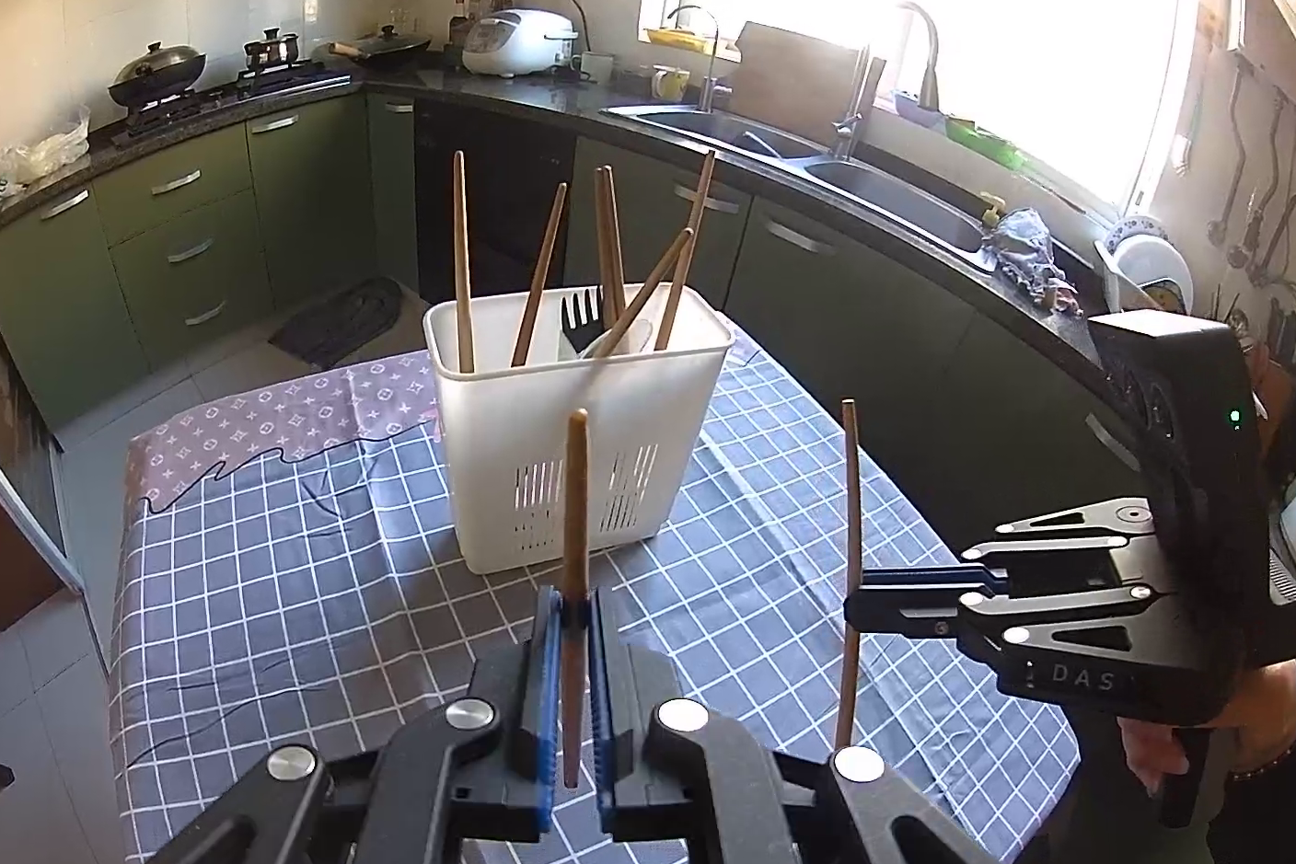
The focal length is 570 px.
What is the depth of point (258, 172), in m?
1.295
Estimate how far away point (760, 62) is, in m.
1.088
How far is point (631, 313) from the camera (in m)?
0.229
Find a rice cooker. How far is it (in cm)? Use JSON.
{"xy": [506, 44], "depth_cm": 123.4}
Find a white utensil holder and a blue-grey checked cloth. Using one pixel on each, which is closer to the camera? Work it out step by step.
White utensil holder: pixel (506, 418), depth ≈ 24.9 cm
Blue-grey checked cloth: pixel (296, 601), depth ≈ 31.5 cm
Comparison: 24.9 < 31.5
Answer: white utensil holder
